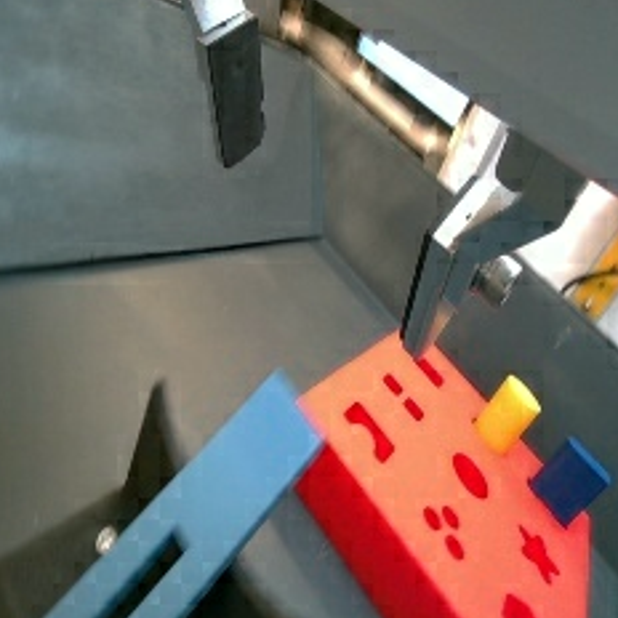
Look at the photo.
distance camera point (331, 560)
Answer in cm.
30 cm.
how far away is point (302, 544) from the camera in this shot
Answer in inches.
About 12 in.
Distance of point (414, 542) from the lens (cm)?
Estimated at 28 cm.
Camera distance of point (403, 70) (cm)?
Point (403, 70) sits about 131 cm away.
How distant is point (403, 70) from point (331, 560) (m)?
1.27 m
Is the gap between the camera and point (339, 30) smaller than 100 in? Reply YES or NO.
YES.
